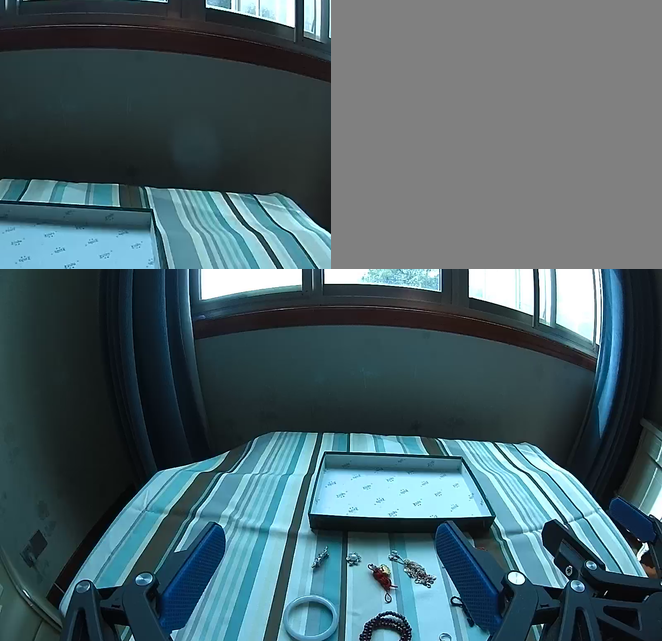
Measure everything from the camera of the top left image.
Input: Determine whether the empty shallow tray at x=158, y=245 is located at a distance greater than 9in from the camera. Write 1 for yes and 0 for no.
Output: 1
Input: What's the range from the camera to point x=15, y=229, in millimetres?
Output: 490mm from the camera.
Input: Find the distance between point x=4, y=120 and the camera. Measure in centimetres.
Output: Estimated at 90cm.
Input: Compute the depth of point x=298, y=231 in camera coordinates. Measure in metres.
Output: About 0.63m from the camera.
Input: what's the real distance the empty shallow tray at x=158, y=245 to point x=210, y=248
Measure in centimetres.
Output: Approximately 12cm.
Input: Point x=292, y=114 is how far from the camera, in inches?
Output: It's 43in away.
